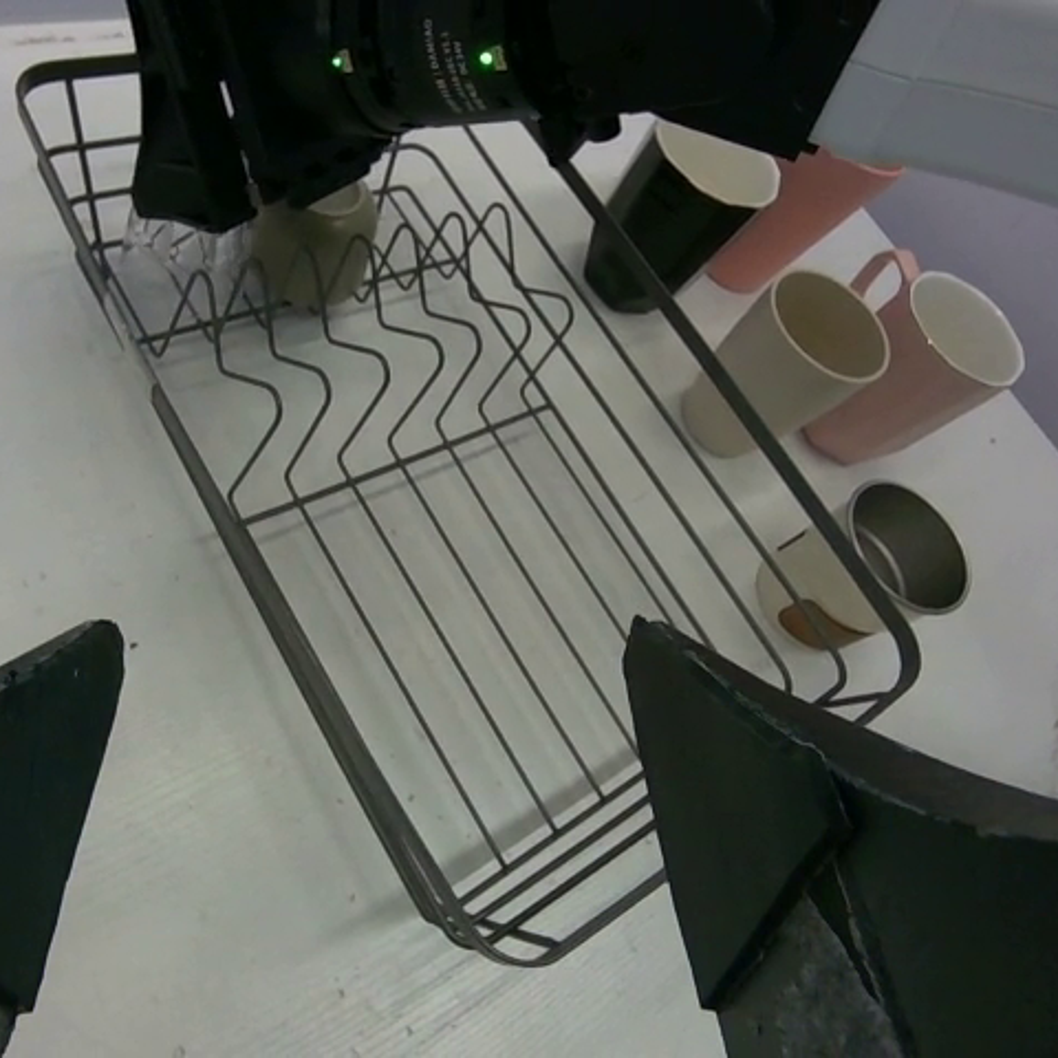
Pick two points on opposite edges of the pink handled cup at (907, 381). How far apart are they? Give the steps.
Real span ≈ 12.0 cm
Endpoints: (866, 459), (962, 280)
Span in pixels = √((962 − 866)² + (459 − 280)²) = 203 px
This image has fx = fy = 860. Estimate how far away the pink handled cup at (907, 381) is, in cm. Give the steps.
Depth = focal length × real span / span in pixels = 860 × 12.0 / 203 = 50.8 cm
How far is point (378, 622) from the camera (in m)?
0.422
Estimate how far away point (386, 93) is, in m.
0.274
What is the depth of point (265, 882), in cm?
35.5
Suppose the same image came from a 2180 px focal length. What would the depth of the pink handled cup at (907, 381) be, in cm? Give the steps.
Depth = focal length × real span / span in pixels = 2180 × 12.0 / 203 = 128.9 cm
